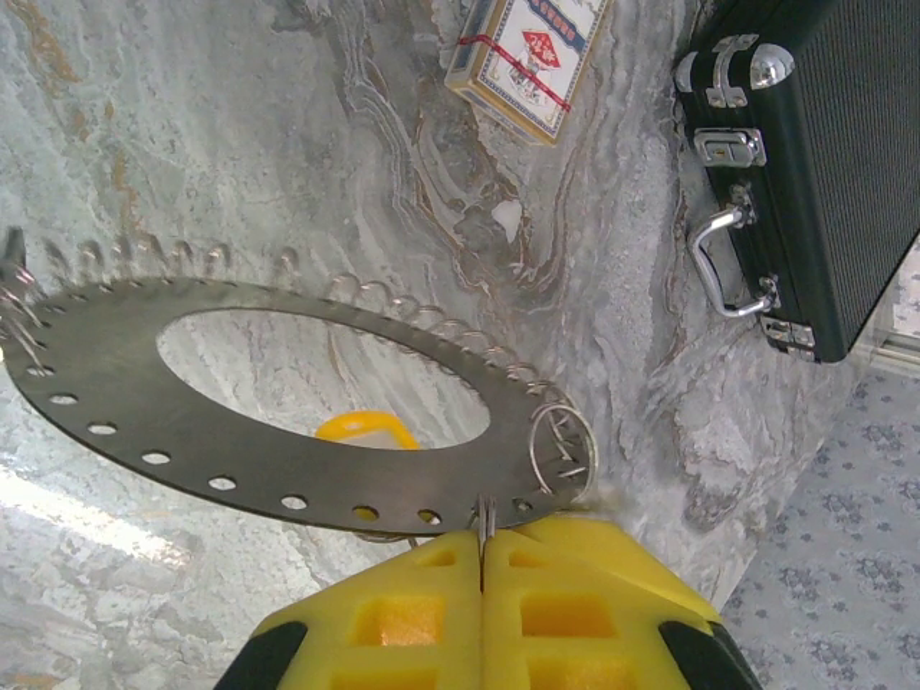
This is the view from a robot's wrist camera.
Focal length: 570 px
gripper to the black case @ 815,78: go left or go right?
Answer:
Right, as far as I can tell.
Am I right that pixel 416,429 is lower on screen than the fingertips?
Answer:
No.
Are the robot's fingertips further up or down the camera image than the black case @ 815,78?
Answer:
The robot's fingertips are further down in the camera image.
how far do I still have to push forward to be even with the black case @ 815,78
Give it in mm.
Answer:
About 270 millimeters.
